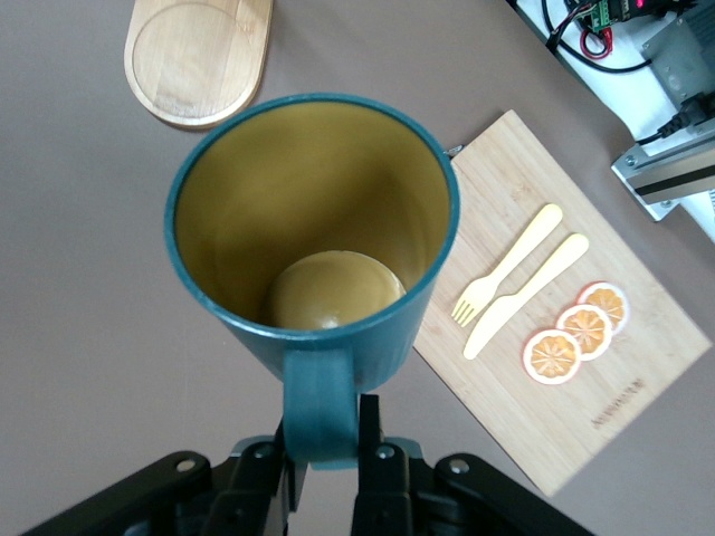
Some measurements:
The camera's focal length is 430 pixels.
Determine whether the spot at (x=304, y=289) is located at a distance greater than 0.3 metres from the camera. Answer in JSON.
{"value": false}
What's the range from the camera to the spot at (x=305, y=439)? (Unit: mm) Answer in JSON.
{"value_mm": 107}
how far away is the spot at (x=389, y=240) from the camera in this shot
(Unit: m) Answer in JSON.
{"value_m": 0.182}
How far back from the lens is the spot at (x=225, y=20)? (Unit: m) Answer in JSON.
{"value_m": 0.438}
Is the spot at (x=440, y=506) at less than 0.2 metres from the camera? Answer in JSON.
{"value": true}
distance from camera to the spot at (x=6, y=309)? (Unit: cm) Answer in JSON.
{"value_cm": 43.0}
